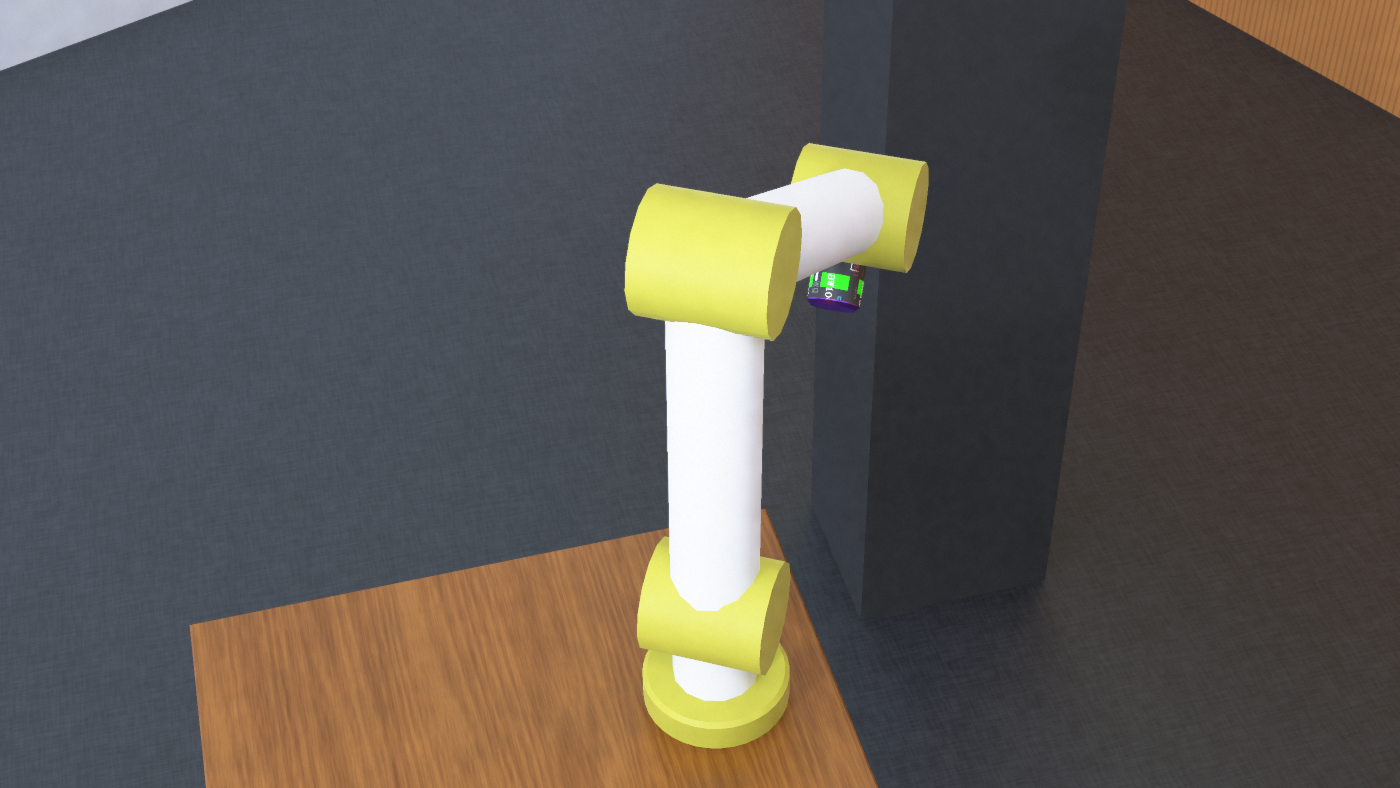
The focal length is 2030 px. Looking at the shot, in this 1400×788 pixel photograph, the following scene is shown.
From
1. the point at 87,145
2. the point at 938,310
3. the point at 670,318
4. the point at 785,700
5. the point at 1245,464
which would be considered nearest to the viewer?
the point at 670,318

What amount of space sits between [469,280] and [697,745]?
2.077 m

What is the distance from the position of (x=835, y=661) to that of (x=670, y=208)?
1.679 metres

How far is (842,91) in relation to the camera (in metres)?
2.654

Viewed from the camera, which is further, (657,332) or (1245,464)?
(657,332)

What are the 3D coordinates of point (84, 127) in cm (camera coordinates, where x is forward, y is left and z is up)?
(412.2, 125.0, 54.1)

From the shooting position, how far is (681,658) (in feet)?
5.741

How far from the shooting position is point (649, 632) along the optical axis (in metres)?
1.711

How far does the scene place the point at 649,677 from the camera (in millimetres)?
1787

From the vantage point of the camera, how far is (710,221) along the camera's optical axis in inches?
57.65

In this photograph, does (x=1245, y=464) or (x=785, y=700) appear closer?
(x=785, y=700)

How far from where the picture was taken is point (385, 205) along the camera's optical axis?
3.909 metres

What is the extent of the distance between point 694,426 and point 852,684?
1527 millimetres

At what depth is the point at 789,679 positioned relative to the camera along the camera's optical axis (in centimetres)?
179.3

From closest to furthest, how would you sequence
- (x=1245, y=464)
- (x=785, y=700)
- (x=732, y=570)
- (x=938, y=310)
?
(x=732, y=570) → (x=785, y=700) → (x=938, y=310) → (x=1245, y=464)

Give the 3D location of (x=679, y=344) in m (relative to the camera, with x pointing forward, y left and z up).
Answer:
(1.522, 0.015, 0.037)

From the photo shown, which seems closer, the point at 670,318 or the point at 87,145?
the point at 670,318

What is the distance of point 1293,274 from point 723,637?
2.316 metres

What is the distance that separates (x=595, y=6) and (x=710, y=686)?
2898mm

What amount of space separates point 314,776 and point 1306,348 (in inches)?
90.97

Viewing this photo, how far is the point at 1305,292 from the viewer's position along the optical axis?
366.6 centimetres

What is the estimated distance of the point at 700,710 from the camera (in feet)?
5.771

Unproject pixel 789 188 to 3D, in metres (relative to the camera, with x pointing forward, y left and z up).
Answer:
(1.640, -0.072, 0.166)
